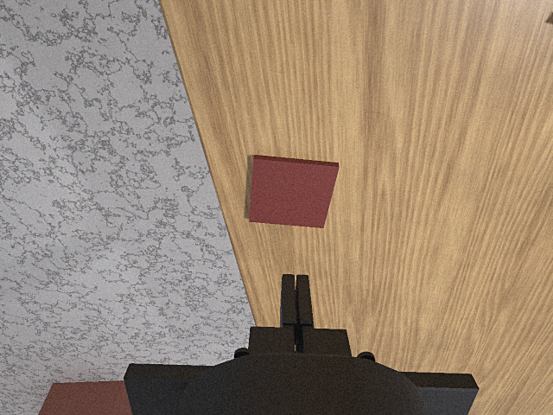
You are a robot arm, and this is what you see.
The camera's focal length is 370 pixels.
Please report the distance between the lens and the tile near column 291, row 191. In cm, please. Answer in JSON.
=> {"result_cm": 23.2}
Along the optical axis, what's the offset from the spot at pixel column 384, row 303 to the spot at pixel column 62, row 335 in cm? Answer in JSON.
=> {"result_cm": 167.9}
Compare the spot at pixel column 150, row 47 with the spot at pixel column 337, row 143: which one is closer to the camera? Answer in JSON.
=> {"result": "spot at pixel column 337, row 143"}
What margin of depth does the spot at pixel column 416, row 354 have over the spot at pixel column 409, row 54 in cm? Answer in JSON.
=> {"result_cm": 19.0}
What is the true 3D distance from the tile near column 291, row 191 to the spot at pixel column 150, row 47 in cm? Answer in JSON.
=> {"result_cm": 94.4}
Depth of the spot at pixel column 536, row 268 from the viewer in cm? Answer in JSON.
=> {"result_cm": 28.2}
